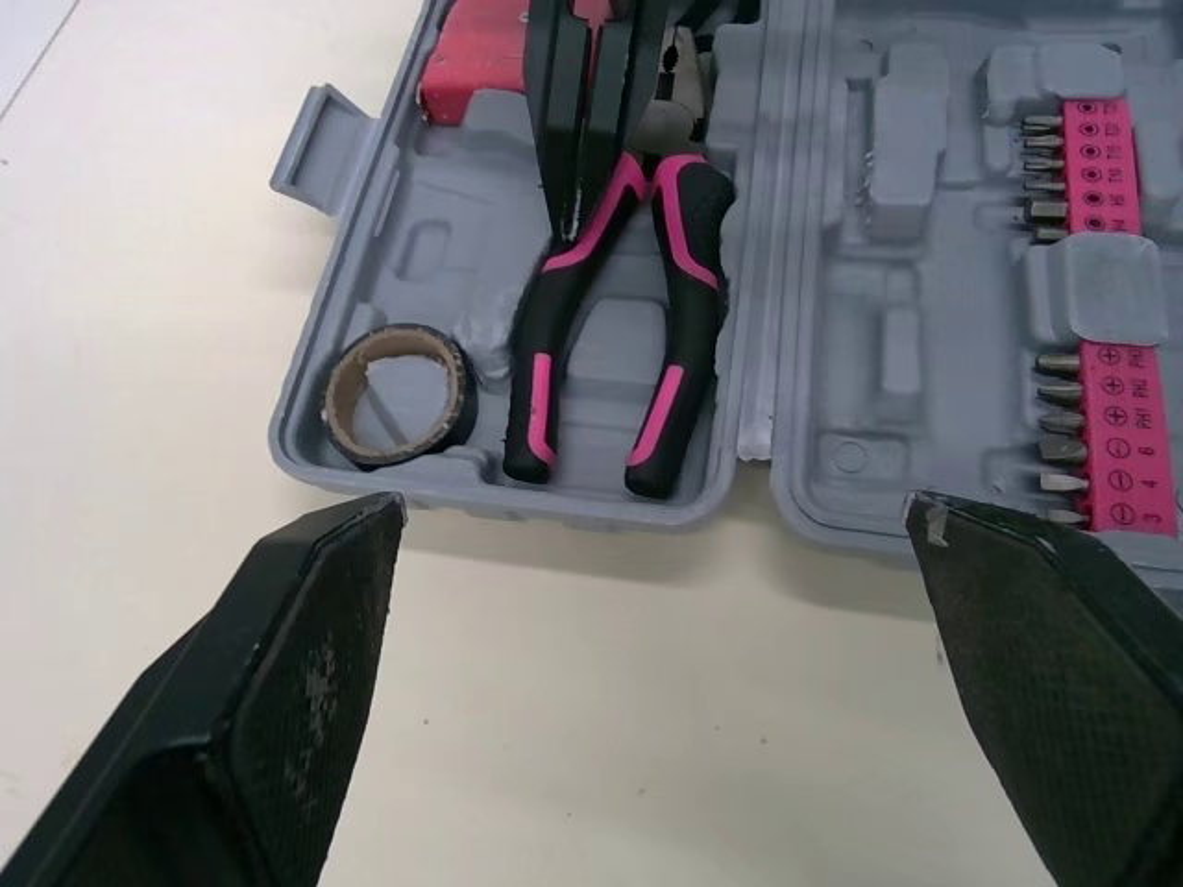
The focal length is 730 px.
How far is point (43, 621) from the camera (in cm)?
20.0
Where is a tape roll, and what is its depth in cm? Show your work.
Position in the image: (400, 340)
Endpoints: (323, 415), (470, 371)
Span in the image = √((470 - 323)² + (415 - 371)²) = 153 px
Real span ≈ 4.1 cm
Distance = focal length × real span / span in the image = 730 × 4.1 / 153 = 19.6 cm
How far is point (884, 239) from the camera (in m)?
0.198
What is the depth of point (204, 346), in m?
0.229
